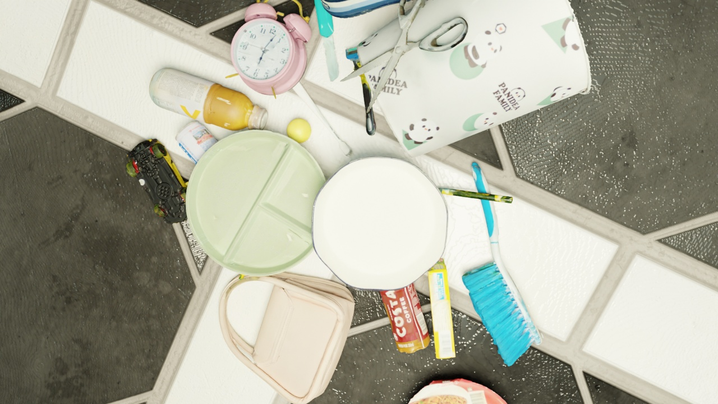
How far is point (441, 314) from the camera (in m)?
0.806
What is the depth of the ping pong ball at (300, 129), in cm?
84.1
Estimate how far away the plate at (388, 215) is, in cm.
77.3
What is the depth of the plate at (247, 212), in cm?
81.4
